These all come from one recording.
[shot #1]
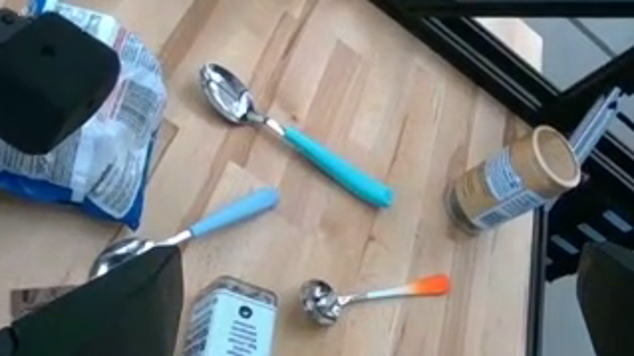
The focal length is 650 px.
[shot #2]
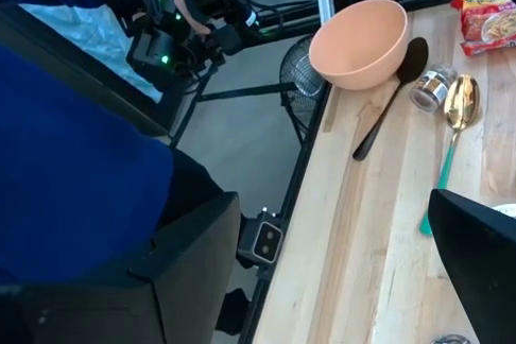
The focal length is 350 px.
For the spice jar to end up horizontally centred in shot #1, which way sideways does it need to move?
left
